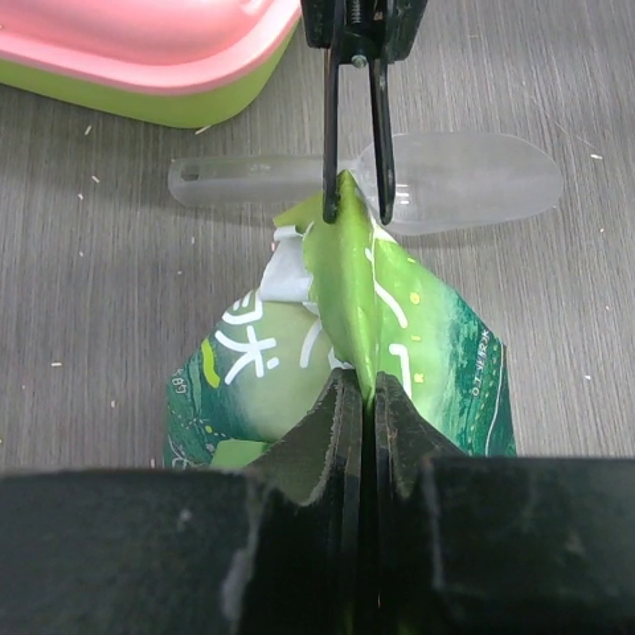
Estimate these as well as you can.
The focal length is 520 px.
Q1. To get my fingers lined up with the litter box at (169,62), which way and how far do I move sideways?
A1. 9.5 cm to the left.

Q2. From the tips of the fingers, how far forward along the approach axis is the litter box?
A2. ~17.2 cm.

